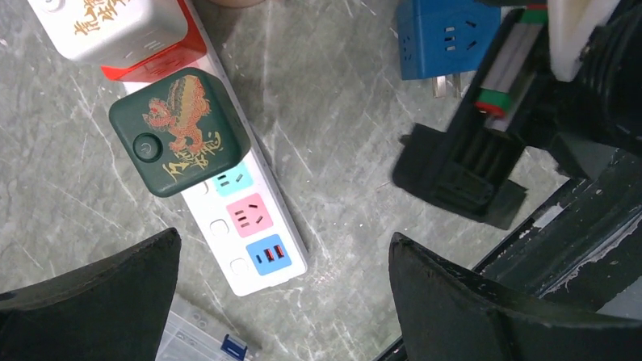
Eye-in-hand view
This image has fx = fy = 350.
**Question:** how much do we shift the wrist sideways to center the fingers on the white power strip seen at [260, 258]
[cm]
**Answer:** left by 3.0 centimeters

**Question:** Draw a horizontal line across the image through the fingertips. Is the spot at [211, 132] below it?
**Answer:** no

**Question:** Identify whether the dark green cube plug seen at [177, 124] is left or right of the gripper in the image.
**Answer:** left

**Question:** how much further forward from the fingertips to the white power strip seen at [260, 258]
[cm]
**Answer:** 8.0 centimeters

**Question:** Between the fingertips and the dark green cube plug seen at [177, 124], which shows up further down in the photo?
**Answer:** the fingertips

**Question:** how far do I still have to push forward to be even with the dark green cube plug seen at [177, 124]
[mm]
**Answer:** 62 millimeters

